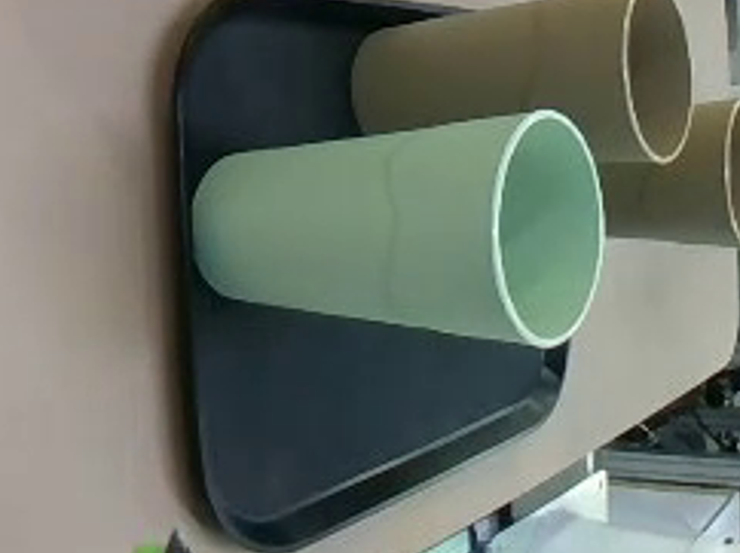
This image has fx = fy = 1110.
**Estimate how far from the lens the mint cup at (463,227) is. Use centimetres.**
37.6 cm

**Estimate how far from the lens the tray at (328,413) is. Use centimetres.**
53.4 cm

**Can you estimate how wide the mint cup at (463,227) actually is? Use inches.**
2.8 in

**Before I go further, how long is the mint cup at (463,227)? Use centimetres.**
17.0 cm

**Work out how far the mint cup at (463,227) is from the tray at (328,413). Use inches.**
8.0 in

